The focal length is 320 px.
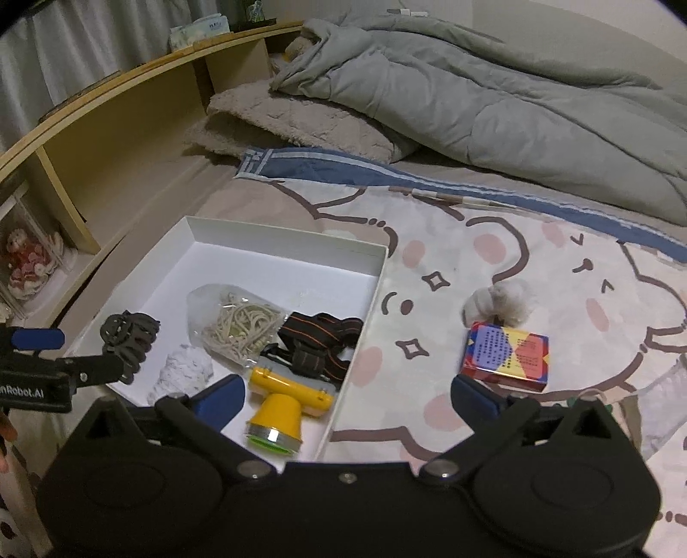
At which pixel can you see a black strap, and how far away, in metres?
(312,357), 0.269 metres

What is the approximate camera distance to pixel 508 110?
519 mm

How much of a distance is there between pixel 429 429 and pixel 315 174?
466 millimetres

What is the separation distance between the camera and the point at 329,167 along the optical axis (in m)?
0.550

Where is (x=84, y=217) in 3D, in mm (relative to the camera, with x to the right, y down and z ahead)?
(-704, -214, 610)

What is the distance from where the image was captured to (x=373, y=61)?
0.516 m

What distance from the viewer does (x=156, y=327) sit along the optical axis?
13.98 inches

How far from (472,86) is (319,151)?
0.372 meters

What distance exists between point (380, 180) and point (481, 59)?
50.3cm

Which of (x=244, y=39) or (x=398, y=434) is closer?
(x=398, y=434)

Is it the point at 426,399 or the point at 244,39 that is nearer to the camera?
the point at 426,399

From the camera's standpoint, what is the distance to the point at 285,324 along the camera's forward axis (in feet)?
0.994

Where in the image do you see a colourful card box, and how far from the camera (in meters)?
[506, 359], 0.290 meters

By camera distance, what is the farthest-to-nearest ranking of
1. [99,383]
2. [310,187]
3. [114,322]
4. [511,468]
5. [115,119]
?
[115,119]
[310,187]
[114,322]
[99,383]
[511,468]

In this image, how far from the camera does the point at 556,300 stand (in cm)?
33.7

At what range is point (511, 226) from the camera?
40.3 centimetres

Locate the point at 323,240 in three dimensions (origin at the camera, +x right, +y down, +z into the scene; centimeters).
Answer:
(-3.5, -7.4, 40.1)

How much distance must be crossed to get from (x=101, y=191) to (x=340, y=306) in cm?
77.1

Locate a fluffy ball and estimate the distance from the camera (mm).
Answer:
(500,303), 313 mm

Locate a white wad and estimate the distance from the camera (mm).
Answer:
(183,372), 281 mm

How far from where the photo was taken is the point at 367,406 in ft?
0.965

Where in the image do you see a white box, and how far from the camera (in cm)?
(283, 240), 42.2 cm
